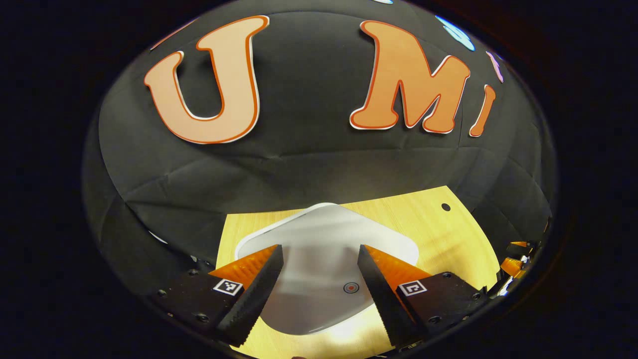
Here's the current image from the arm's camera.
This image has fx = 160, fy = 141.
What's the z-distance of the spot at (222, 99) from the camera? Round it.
~21 centimetres

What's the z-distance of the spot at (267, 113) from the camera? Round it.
~26 centimetres

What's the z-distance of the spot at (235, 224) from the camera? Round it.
~57 centimetres

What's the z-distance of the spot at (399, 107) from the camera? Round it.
~28 centimetres

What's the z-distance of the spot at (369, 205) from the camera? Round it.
~65 centimetres

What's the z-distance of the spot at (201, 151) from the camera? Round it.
~31 centimetres

